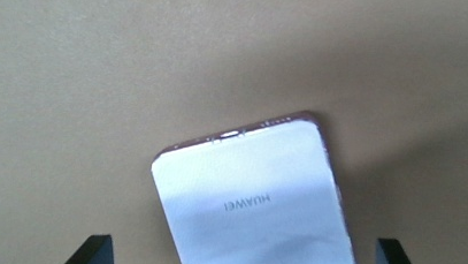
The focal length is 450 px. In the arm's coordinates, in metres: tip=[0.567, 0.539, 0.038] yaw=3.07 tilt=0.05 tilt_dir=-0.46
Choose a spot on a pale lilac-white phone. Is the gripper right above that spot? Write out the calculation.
Pale lilac-white phone: at (256, 223)
Going straight down, the gripper lands at: (254, 223)
Offset right in the image: about 0.001 m
Offset up in the image: about 0.000 m
Image right, in the arm's axes = (cos(yaw), sin(yaw)) = (cos(3.07), sin(3.07)) = (-0.997, 0.072)
Image up, in the arm's axes = (-sin(yaw), cos(yaw)) = (-0.072, -0.997)
Move = offset right * image right + offset up * image up = 0.001 * (-0.997, 0.072) + 0.000 * (-0.072, -0.997) = (-0.001, 0.000) m
New position = tip + move = (0.567, 0.539) + (-0.001, 0.000) = (0.566, 0.539) m
Length of the move = sqrt((-0.001)^2 + 0.000^2) = 0.001 m
Lined up (within 0.02 m)? 0.001 < 0.02, so yes
